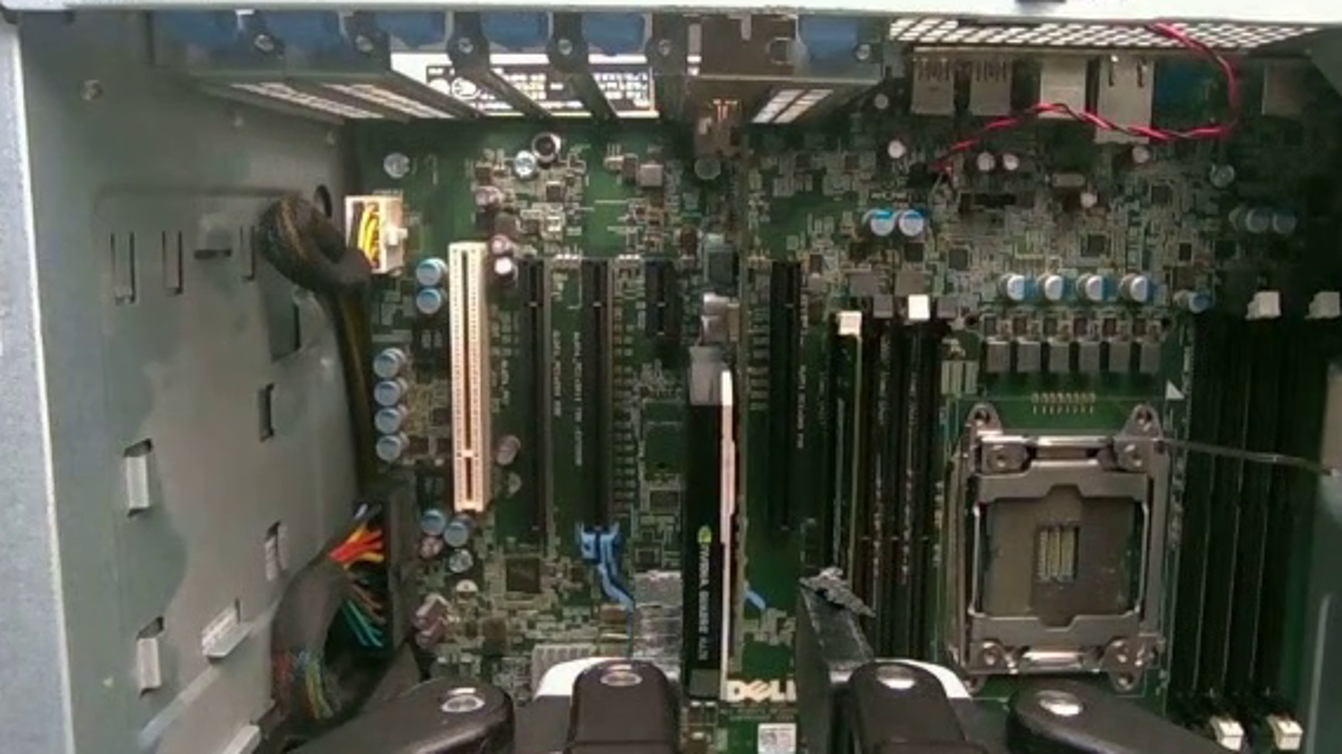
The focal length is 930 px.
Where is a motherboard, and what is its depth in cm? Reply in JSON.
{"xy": [881, 342], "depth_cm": 30.4}
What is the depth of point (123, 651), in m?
0.182
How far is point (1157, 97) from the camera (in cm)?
29.4
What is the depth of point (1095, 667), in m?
0.320
